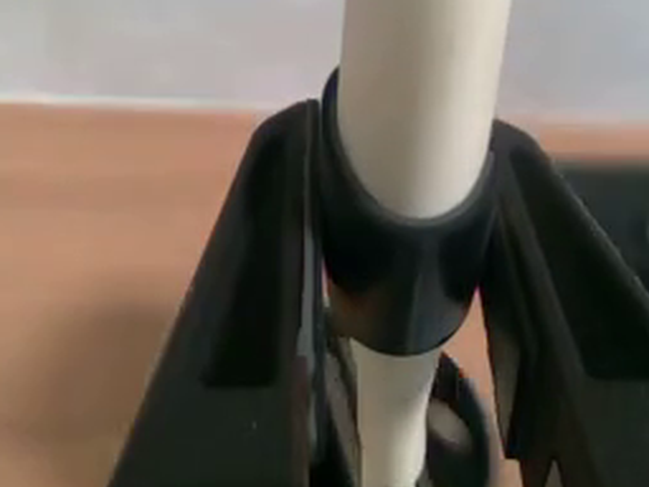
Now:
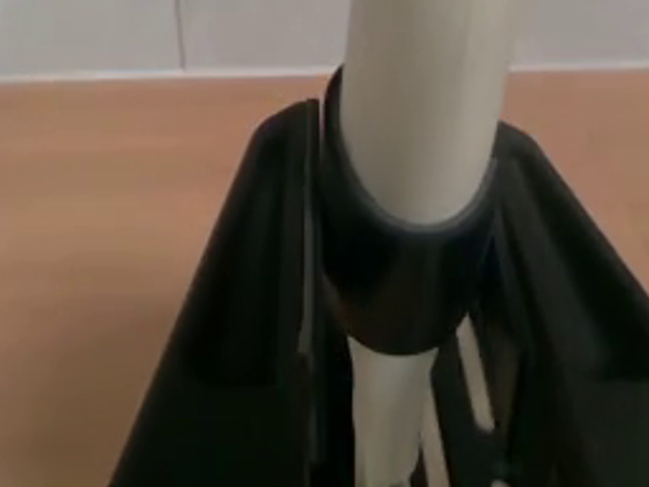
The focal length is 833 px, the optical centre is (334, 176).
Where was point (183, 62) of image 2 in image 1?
[62, 86]
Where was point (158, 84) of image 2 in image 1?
[43, 108]
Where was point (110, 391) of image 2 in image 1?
[41, 386]
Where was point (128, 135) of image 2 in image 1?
[23, 157]
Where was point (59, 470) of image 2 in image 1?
[11, 448]
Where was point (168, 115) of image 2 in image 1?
[56, 140]
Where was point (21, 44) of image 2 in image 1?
out of view
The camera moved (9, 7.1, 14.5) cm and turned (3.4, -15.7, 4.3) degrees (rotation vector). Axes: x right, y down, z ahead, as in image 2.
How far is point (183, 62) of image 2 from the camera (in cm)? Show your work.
Match in image 1: (62, 86)
Lens distortion: small
With the camera's turn undone = (62, 86) rotated by (-3.4, 15.7, -4.3) degrees = (296, 150)
Disparity in x = 296 - 183 = 113 px
Pixels from centre = 296 - 334 = -38 px
Depth = (focal length × move right - pixels from centre × move ahead) / disparity = (833 × 9 - (-38) × 14.5) / 113 = (7497 - (-551)) / 113 = 8048 / 113 = 71.2 cm
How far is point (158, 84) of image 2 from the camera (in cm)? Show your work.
Match in image 1: (43, 108)
Lens distortion: small
With the camera's turn undone = (43, 108) rotated by (-3.4, 15.7, -4.3) degrees = (280, 173)
Disparity in x = 280 - 158 = 122 px
Pixels from centre = 280 - 334 = -54 px
Depth = (focal length × move right - pixels from centre × move ahead) / disparity = (833 × 9 - (-54) × 14.5) / 122 = (7497 - (-783)) / 122 = 8280 / 122 = 67.9 cm
